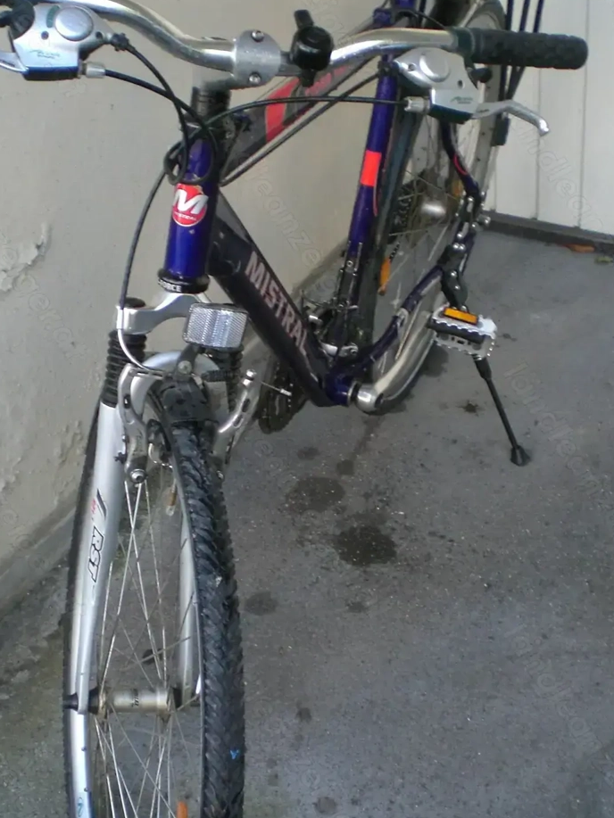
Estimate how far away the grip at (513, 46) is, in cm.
119.2
